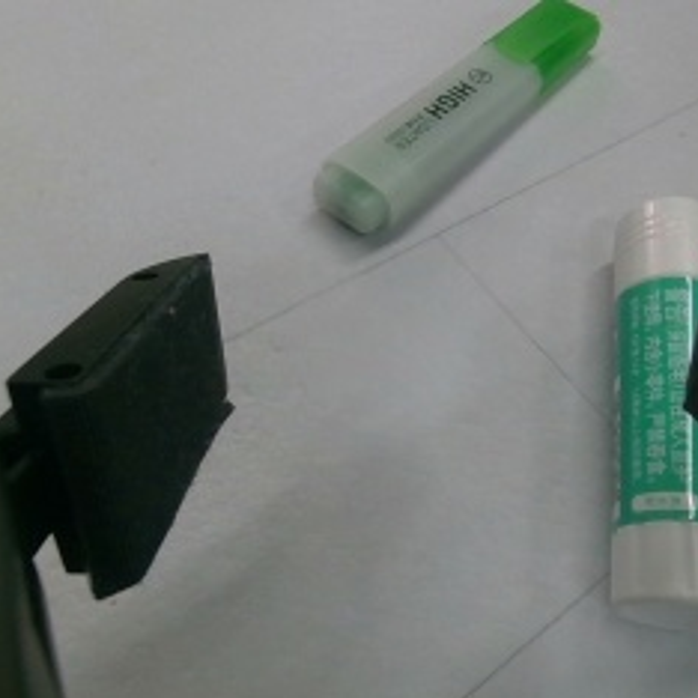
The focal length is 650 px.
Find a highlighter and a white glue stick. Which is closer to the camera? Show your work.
Highlighter: at (395, 168), depth ≈ 16.9 cm
White glue stick: at (684, 589), depth ≈ 11.1 cm
Compare the depths: 11.1 < 16.9
Closer: white glue stick
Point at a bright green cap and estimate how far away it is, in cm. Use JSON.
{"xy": [547, 37], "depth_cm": 20.5}
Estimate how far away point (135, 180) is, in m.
0.18
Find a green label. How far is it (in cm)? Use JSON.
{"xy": [681, 478], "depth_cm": 12.1}
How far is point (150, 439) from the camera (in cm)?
8.1
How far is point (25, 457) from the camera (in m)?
0.07
